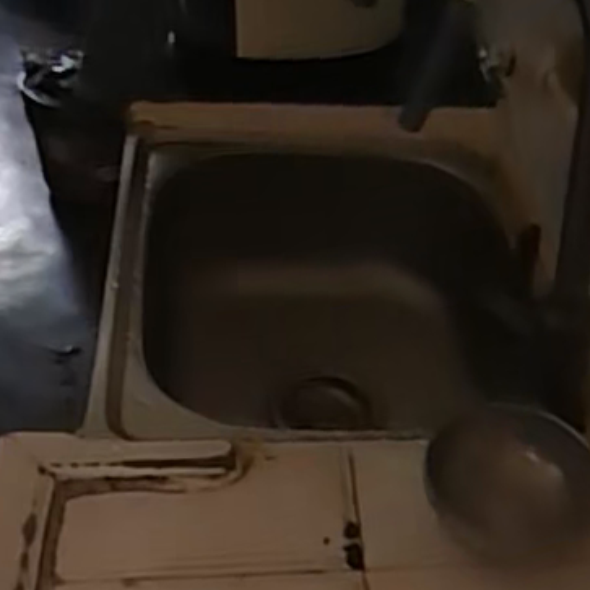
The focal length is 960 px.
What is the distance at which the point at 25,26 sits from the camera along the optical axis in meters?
2.559

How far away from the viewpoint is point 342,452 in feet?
2.093

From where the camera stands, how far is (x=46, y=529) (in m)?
0.581

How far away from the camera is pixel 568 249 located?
61.0cm

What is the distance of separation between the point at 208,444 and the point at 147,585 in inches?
4.19

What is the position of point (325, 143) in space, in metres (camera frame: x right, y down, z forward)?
(0.031, -0.149, 0.966)

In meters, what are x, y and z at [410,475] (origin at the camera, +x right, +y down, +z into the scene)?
(0.074, 0.116, 0.610)

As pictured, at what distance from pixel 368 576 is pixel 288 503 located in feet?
0.229

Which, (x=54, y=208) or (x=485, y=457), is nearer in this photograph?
(x=485, y=457)

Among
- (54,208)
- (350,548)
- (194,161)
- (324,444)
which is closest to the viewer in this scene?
(350,548)

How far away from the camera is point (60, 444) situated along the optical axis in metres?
0.622

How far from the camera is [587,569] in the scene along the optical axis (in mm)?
578

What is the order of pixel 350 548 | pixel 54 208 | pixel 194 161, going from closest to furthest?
pixel 350 548
pixel 194 161
pixel 54 208

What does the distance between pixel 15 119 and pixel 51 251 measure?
323 mm

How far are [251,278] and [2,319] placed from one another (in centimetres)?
101.4

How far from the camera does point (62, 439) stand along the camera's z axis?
0.627 metres

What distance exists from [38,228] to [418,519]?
1.550m

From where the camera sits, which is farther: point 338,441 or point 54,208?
point 54,208

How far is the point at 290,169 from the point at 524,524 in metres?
0.494

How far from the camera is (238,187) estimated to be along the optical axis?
970mm

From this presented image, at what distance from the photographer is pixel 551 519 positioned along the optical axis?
574 mm

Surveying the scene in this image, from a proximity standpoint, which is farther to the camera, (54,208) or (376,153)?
(54,208)

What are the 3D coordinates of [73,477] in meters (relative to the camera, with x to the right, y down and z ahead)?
(-0.137, 0.114, 0.610)
